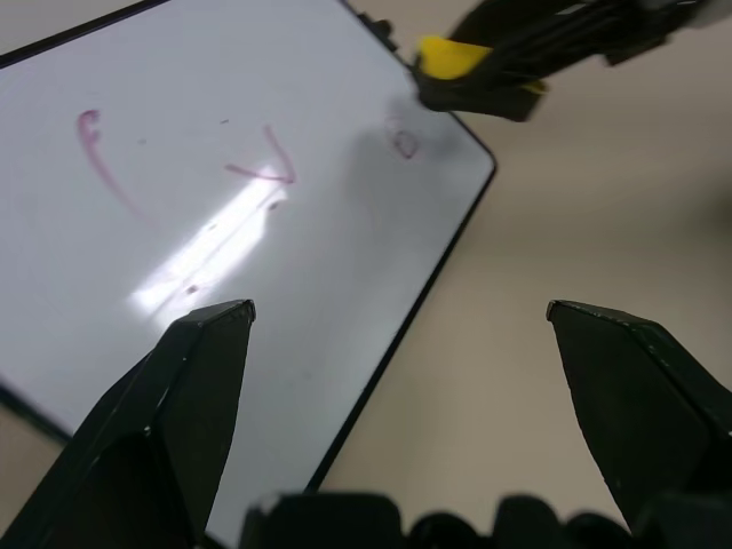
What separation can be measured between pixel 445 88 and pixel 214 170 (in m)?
0.11

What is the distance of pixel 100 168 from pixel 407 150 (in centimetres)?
16.9

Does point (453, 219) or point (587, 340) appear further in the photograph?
point (453, 219)

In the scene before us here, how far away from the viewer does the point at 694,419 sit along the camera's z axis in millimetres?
61

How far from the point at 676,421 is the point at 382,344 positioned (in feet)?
0.53

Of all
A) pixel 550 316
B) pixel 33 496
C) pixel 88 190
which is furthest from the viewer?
pixel 88 190

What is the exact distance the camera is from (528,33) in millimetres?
184

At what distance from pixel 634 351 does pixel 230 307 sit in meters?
0.07

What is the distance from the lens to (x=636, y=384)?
7.2 centimetres

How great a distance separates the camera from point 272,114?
9.46 inches

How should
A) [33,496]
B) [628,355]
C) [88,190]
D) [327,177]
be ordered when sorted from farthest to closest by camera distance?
[327,177]
[88,190]
[628,355]
[33,496]

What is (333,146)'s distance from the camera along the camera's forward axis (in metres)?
0.25

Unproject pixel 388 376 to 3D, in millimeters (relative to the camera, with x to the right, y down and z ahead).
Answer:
(10, 47, 209)

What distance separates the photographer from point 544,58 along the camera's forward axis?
7.34 inches

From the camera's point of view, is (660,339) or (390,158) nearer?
(660,339)

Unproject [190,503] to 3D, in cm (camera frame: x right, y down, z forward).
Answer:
(-2.6, 3.4, 6.6)

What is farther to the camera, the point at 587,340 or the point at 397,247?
the point at 397,247

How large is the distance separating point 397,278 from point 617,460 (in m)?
0.17

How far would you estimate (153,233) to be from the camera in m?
0.19

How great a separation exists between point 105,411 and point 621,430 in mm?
80

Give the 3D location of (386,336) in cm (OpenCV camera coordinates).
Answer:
(1.0, 3.0, 22.3)

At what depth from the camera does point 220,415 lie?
0.08 m

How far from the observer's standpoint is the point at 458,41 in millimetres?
210
